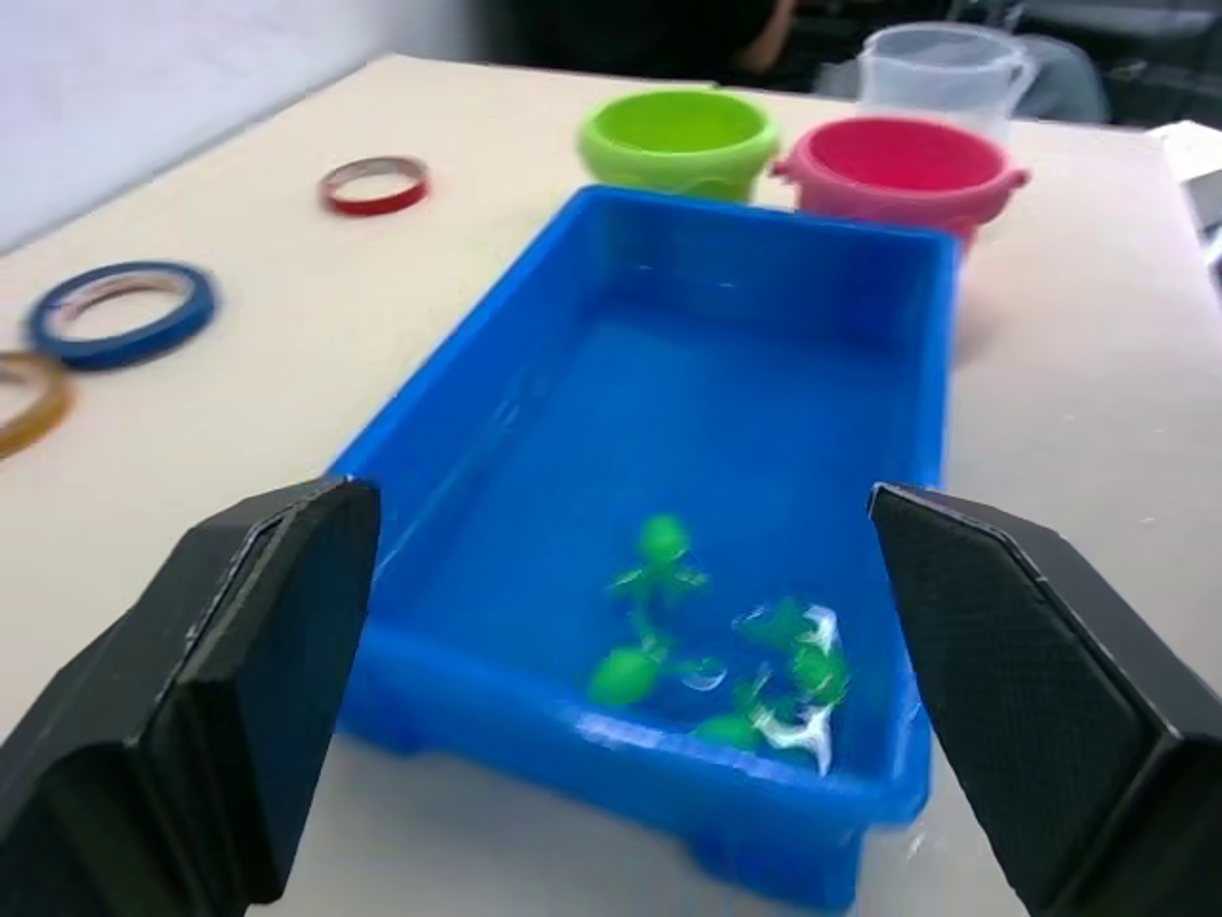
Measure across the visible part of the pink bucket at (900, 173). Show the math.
True size ≈ 11.4 cm
Edge pixels: (793, 149), (1007, 198)
Size in the image = √((1007 − 793)² + (198 − 149)²) = 220 px
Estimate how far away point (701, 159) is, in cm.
41.9
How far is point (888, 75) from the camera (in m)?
0.462
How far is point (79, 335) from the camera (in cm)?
45.9
